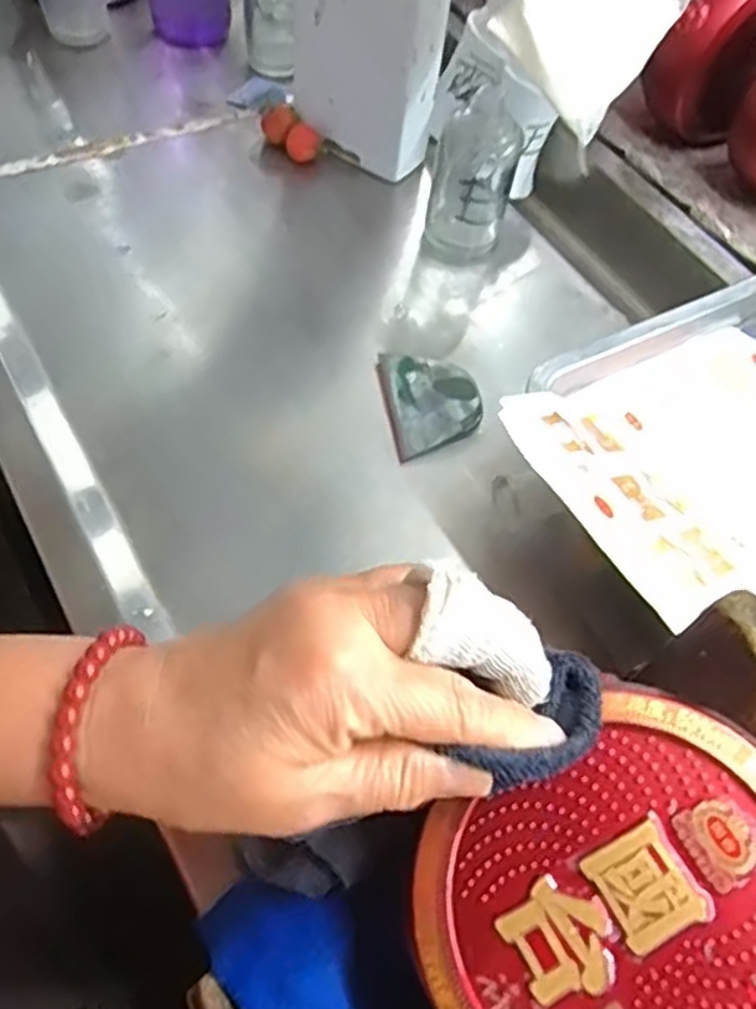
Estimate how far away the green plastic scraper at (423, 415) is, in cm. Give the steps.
Endpoints: (406, 355), (406, 463)
Real size ~ 6.9 cm
Size in pixels = 463 - 355 = 108 px
Focal length ~ 780 px
Distance = focal length * real size / size in pixels = 780 * 6.9 / 108 = 49.8 cm
